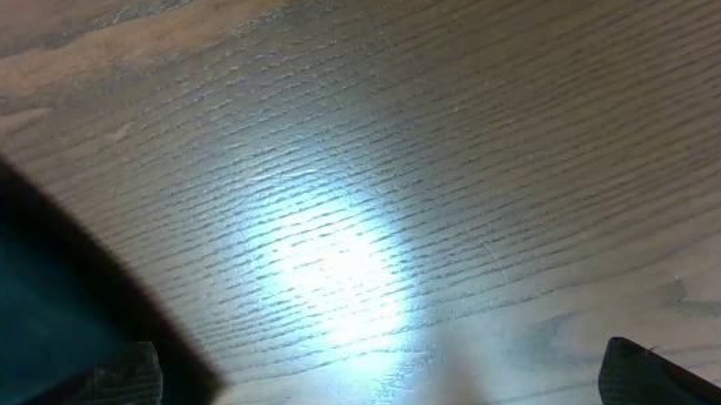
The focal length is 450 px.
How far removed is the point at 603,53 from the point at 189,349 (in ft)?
0.785

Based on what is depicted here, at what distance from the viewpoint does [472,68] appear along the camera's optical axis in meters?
0.178

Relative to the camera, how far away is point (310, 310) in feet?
0.742

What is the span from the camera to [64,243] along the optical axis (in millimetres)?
210

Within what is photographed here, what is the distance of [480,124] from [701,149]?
10.1 centimetres

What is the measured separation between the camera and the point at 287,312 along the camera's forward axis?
8.90 inches

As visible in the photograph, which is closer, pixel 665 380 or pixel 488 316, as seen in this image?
pixel 665 380

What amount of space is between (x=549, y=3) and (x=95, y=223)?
0.213 metres

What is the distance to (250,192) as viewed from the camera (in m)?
0.200

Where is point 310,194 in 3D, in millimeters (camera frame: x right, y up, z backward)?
(-22, 3, -200)

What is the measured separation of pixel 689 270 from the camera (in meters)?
0.218

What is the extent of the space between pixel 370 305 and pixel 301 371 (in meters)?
0.058

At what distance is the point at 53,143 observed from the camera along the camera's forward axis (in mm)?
191

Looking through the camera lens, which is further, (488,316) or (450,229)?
(488,316)

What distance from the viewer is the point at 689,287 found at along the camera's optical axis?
22.2cm

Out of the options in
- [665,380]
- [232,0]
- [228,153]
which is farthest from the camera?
[228,153]

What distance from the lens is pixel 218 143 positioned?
0.191 meters

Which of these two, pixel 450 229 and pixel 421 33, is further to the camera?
pixel 450 229

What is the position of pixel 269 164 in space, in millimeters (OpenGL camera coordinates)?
(-39, 16, -194)

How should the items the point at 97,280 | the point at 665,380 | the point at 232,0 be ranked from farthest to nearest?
the point at 97,280 > the point at 232,0 > the point at 665,380

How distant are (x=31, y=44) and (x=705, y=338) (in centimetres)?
34.9

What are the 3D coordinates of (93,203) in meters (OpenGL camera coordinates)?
(-0.119, 0.000, -0.202)
